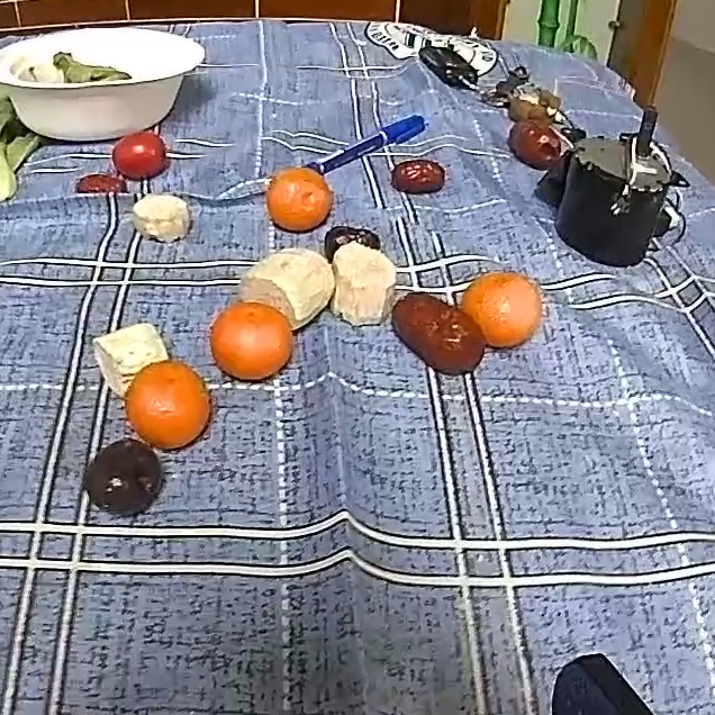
[request] gripper aperture needed for the orange at (166,398)?
(1) 8 mm
(2) 30 mm
(3) 12 mm
(4) 19 mm
[reply] 2
[request] Along the viewing direction, how far away is the dark round fruit at (123,479)?
(1) 950 mm
(2) 471 mm
(3) 233 mm
[reply] 3
[request] What's the minimum gripper opening that fits around the dark round fruit at (123,479)?
(1) 26 mm
(2) 13 mm
[reply] 1
[request] How far does the orange at (166,398) lie from the point of view of this shot?
(1) 244 mm
(2) 445 mm
[reply] 1
[request] If I'm looking through this camera, how far away is the blue pen?
(1) 421 mm
(2) 192 mm
[reply] 1
